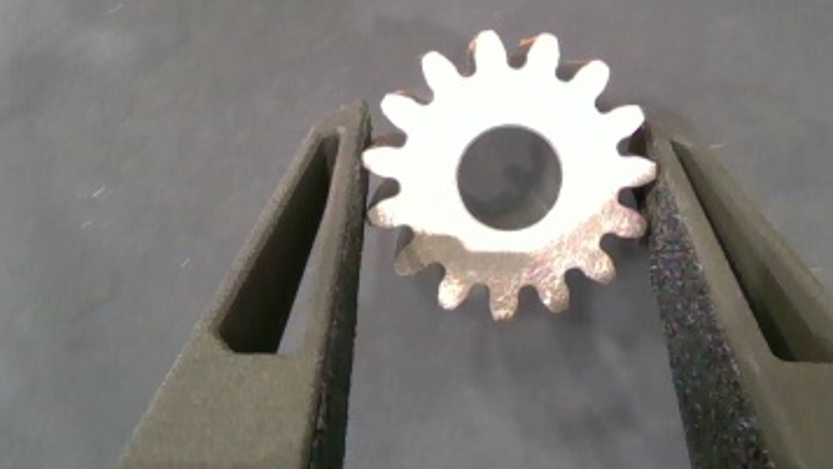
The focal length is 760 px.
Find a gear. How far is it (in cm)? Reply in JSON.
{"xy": [507, 260], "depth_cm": 11.0}
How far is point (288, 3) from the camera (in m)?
0.178
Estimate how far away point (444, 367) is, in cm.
17.4
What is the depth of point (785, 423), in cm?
7.0
